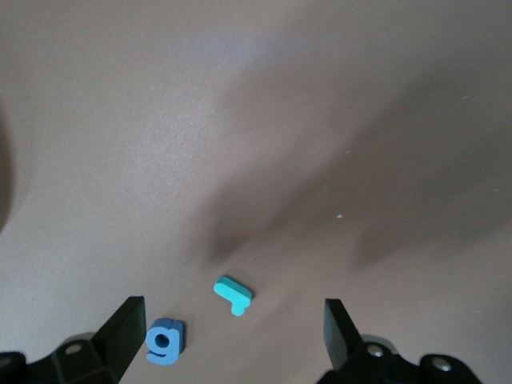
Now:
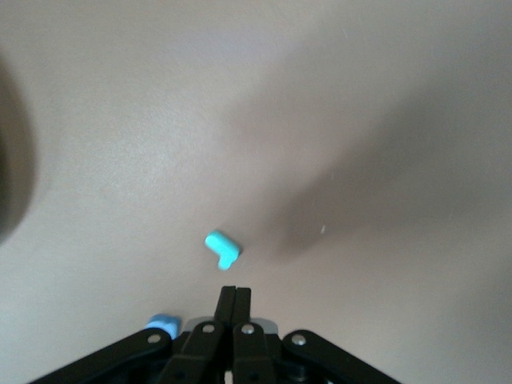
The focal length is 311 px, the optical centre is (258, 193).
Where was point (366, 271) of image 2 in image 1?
[393, 261]
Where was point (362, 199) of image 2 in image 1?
[385, 176]
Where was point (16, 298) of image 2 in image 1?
[11, 306]
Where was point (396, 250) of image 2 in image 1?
[429, 235]
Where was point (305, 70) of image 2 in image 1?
[306, 22]
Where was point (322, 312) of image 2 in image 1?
hidden
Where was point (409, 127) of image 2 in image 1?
[440, 83]
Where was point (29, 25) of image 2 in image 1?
out of view
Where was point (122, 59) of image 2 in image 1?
[90, 31]
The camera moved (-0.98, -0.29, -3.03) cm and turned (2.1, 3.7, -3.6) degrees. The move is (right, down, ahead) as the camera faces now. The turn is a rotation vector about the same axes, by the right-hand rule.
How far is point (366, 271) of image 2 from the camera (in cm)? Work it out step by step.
Same point in image 1: (393, 261)
Lens distortion: small
Corrected for the turn = (393, 261) rotated by (-2.1, -3.7, 3.6) degrees = (366, 279)
Shift in y = 279 − 271 = 8 px, too small to triangulate
Depth by eye ≈ 21.9 cm
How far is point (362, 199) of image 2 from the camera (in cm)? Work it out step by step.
Same point in image 1: (385, 176)
Lens distortion: small
Corrected for the turn = (385, 176) rotated by (-2.1, -3.7, 3.6) degrees = (362, 195)
Shift in y = 195 − 199 = -4 px, too small to triangulate
Depth by eye ≈ 20.6 cm
